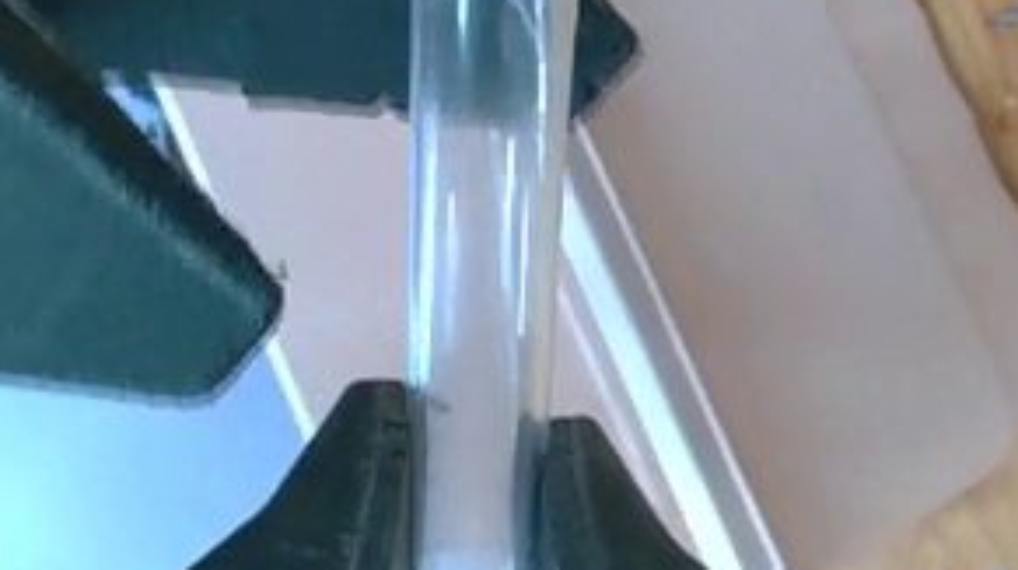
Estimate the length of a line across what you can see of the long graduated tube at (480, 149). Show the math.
True size ≈ 1.1 cm
Edges: (419, 147), (565, 154)
Apparent size = √((565 - 419)² + (154 - 147)²) = 146 px
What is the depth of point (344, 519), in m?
0.11
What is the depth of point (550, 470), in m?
0.12
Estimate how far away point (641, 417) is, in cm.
31.5
